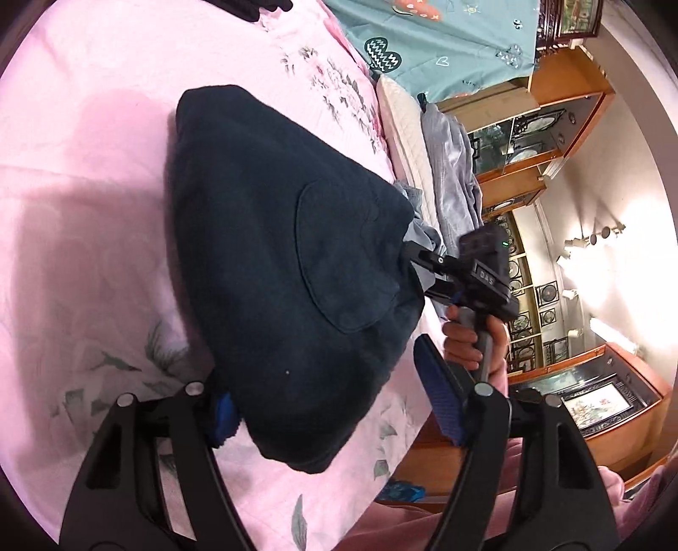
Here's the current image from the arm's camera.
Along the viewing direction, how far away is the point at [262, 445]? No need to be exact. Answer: 9 centimetres.
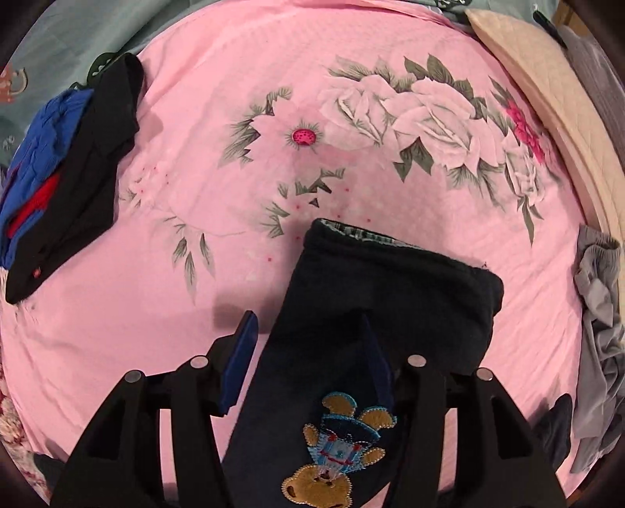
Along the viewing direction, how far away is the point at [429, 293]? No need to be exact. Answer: 12 centimetres.
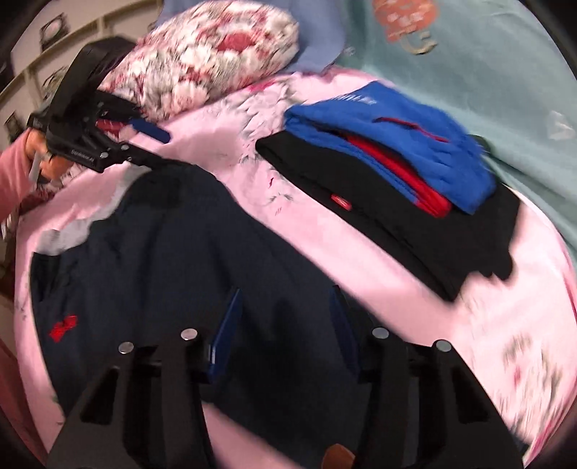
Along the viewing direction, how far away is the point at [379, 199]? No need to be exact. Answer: 19 centimetres.
